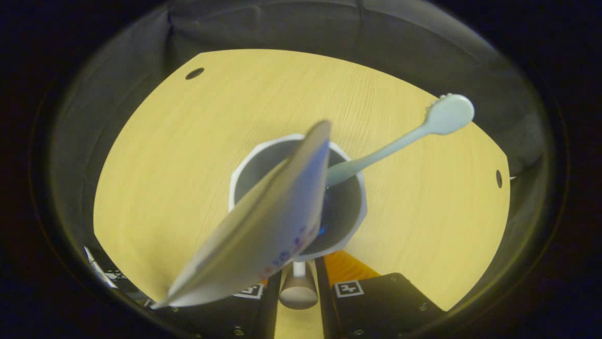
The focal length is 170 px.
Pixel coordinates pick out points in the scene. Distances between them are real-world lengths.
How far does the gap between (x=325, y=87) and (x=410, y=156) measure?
0.179 m

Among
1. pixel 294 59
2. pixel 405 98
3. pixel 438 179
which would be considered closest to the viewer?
pixel 438 179

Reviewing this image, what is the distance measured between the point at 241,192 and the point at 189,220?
151 mm

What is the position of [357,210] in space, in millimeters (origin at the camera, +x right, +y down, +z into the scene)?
(30, 24, 80)

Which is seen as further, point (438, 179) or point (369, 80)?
point (369, 80)

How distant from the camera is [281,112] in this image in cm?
21.7

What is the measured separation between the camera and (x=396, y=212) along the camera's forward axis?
17.2 centimetres

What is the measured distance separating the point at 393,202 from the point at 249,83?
11.94 inches

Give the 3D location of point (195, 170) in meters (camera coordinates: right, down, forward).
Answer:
(-0.141, 0.002, 0.187)

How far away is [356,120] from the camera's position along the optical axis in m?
0.213

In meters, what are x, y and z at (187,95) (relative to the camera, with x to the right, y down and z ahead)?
(-0.225, -0.167, 0.237)

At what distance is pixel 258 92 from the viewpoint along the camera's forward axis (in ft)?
0.757

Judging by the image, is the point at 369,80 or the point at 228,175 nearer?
the point at 228,175

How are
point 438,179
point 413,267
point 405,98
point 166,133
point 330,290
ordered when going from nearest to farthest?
1. point 330,290
2. point 413,267
3. point 438,179
4. point 166,133
5. point 405,98

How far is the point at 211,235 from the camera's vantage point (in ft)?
0.527

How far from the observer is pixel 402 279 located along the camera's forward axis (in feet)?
0.198

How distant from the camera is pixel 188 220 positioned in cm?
16.6

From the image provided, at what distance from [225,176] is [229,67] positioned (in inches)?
10.75

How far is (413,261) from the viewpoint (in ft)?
0.481

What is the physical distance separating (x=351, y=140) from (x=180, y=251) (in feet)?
0.943

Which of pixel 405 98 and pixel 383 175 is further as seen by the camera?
pixel 405 98

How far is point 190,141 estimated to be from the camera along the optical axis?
0.202m

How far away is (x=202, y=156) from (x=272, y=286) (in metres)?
0.195
